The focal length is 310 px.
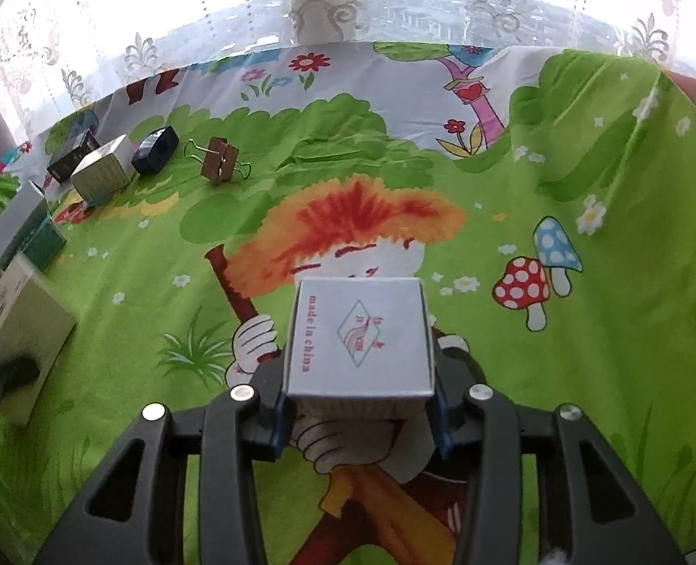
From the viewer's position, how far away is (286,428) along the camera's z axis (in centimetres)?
8.1

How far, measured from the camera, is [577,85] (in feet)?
0.387

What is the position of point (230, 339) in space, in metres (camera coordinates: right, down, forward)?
(-0.055, 0.028, 0.137)

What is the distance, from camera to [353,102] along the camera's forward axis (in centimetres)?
23.0

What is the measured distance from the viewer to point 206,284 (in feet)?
0.512

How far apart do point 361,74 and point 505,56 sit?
0.448ft

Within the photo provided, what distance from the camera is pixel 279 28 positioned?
29.3cm

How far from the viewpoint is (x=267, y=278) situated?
15.6cm

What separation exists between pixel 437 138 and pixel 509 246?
0.105 m

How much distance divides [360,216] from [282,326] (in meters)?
0.077

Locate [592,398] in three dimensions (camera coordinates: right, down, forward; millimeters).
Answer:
(99, 51, 91)

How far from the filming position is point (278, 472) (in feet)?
0.335

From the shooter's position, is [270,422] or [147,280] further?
[147,280]

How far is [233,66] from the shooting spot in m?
0.279

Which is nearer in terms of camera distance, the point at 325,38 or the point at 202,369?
the point at 202,369

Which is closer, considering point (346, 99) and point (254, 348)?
point (254, 348)

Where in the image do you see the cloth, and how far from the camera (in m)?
(583, 394), 0.094 m

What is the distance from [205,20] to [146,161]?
23.7 centimetres

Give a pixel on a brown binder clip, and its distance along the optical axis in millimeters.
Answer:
[220,159], 201 millimeters
